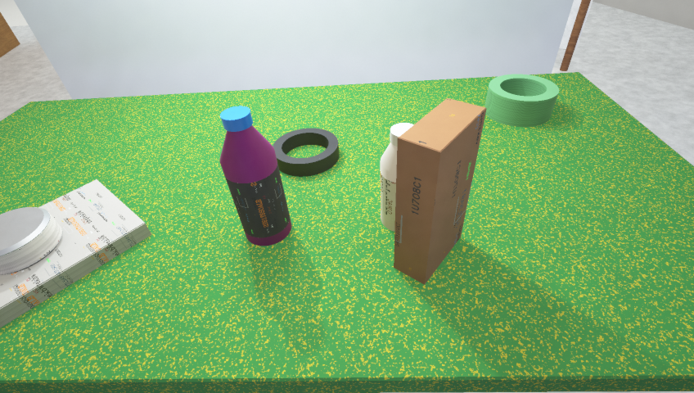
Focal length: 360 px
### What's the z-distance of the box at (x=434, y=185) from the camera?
30.3 centimetres.

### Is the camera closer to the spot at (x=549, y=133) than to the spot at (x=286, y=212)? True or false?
False.

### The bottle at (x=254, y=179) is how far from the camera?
38.5 centimetres.

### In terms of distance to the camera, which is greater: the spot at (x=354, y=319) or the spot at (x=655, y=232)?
The spot at (x=655, y=232).

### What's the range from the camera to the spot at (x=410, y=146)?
29.7 centimetres.

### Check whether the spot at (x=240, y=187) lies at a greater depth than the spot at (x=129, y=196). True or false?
False.

